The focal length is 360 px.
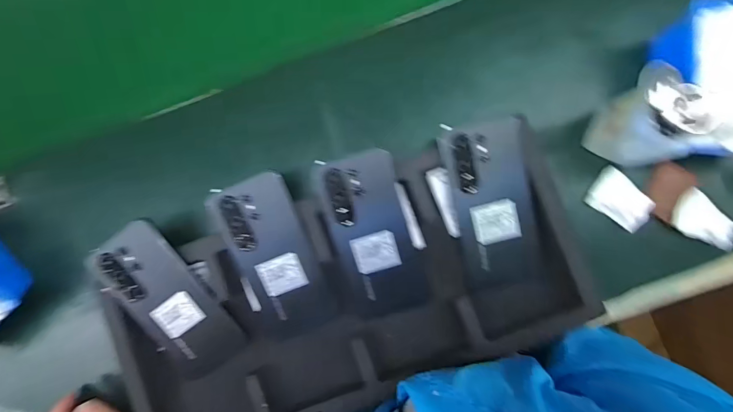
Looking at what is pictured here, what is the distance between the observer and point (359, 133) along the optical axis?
0.409 meters

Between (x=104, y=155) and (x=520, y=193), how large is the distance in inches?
21.86

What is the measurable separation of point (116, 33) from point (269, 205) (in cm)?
38.8

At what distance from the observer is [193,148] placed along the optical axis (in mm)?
642

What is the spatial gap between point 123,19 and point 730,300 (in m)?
1.217

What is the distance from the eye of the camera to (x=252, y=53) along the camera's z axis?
664 millimetres

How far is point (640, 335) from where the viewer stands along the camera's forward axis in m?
1.060

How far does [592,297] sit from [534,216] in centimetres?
9.4

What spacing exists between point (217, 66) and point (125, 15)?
0.486ft

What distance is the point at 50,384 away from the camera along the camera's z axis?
1.517ft

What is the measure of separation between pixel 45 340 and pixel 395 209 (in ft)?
1.568

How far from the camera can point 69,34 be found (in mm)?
456

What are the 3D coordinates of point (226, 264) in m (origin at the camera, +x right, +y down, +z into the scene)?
(-0.145, 0.061, 0.371)

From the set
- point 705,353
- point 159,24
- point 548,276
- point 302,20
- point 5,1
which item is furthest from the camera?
point 705,353

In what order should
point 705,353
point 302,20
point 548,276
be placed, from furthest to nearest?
point 705,353
point 302,20
point 548,276

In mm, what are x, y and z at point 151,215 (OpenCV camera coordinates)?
(-356, 15, 592)

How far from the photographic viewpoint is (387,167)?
35.2 cm

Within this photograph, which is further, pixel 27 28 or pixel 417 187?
pixel 27 28

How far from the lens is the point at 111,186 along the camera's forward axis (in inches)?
20.57

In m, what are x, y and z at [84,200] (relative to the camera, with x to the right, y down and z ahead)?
(-0.382, -0.008, 0.484)

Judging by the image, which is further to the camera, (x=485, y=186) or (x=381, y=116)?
(x=381, y=116)

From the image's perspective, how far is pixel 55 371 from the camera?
464 millimetres
